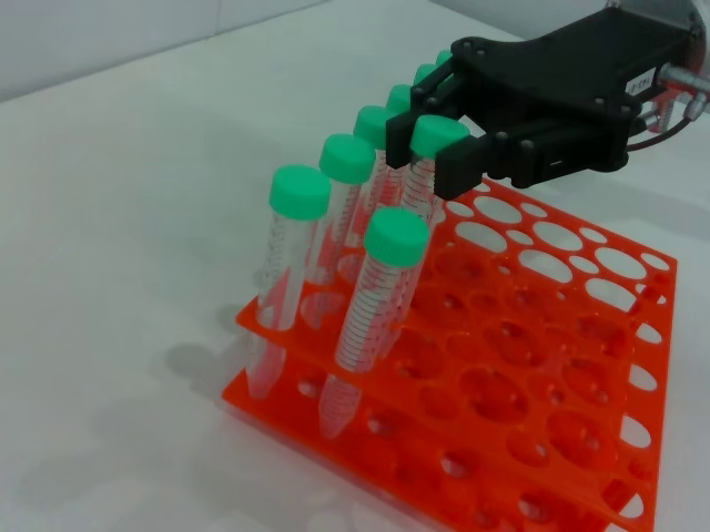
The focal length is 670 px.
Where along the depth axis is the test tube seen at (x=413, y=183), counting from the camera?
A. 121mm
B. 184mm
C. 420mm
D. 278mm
D.
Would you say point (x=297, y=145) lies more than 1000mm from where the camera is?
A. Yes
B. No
B.
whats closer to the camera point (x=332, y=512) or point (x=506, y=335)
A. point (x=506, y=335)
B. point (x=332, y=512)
B.
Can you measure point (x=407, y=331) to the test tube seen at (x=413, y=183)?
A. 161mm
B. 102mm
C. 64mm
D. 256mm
C.
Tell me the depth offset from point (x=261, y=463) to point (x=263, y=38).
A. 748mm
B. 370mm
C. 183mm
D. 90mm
B.
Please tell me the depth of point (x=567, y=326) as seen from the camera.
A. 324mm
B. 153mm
A.
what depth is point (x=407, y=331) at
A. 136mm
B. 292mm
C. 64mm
B.
